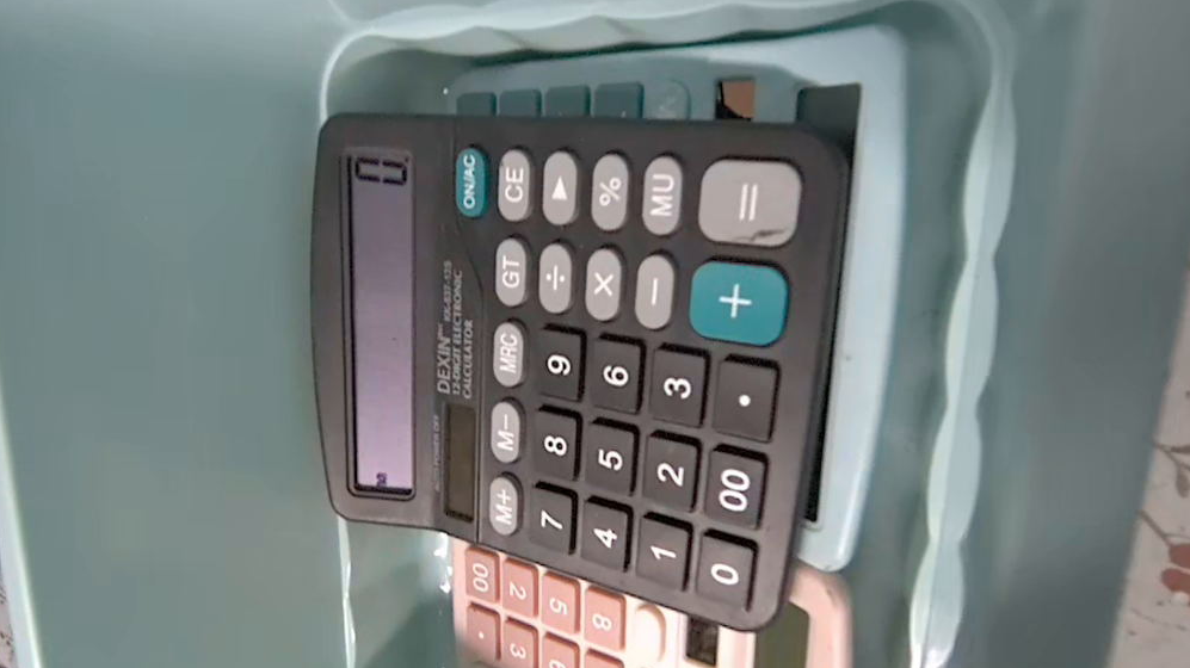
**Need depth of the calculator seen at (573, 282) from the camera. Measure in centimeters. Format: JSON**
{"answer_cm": 21.1}

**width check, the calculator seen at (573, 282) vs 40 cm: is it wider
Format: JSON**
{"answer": false}

